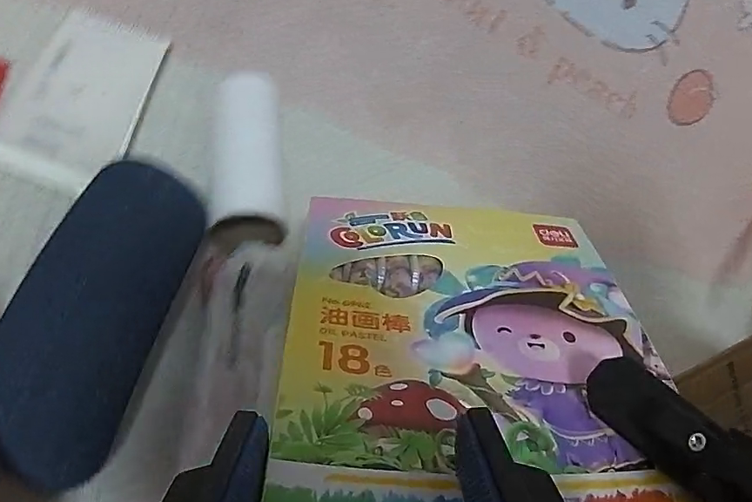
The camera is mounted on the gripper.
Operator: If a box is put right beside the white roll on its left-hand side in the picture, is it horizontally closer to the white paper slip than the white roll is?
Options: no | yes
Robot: yes
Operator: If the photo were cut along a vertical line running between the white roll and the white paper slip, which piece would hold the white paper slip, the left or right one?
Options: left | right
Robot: left
